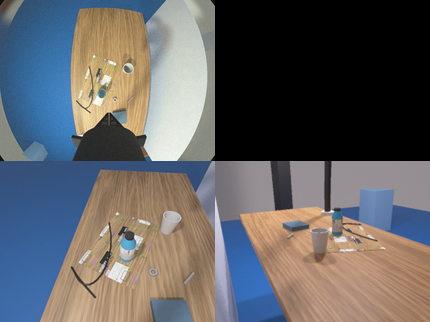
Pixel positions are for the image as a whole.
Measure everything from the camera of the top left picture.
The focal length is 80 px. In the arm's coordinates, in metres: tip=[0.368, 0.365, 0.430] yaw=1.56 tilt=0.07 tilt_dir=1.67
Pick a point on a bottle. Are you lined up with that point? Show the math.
Bottle: pixel (101, 93)
Going straight down, the gripper lands at: (104, 88)
Error right in the image ≈ -0.021 m
Error up in the image ≈ -0.013 m
Image right, in the arm's axes = (cos(yaw), sin(yaw)) = (cos(1.56), sin(1.56)) = (0.011, 1.000)
Image up, in the arm's axes = (-sin(yaw), cos(yaw)) = (-1.000, 0.011)
Move = error right × image right + error up × image up = -0.021 × (0.011, 1.000) + (-0.013) × (-1.000, 0.011) = (0.013, -0.021) m
New position = tip + move = (0.368, 0.365) + (0.013, -0.021) = (0.381, 0.344) m
Length of the move = √(0.013² + (-0.021)²) = 0.025 m
Lined up (within 0.02 m)? 0.025 ≥ 0.02, so no
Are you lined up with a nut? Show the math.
Nut: pixel (115, 98)
Going straight down, the gripper lands at: (104, 88)
Error right in the image ≈ 0.071 m
Error up in the image ≈ -0.075 m
Image right, in the arm's axes = (cos(yaw), sin(yaw)) = (cos(1.56), sin(1.56)) = (0.011, 1.000)
Image up, in the arm's axes = (-sin(yaw), cos(yaw)) = (-1.000, 0.011)
Move = error right × image right + error up × image up = 0.071 × (0.011, 1.000) + (-0.075) × (-1.000, 0.011) = (0.076, 0.070) m
New position = tip + move = (0.368, 0.365) + (0.076, 0.070) = (0.444, 0.435) m
Length of the move = √(0.076² + 0.070²) = 0.103 m
Lined up (within 0.02 m)? 0.103 ≥ 0.02, so no
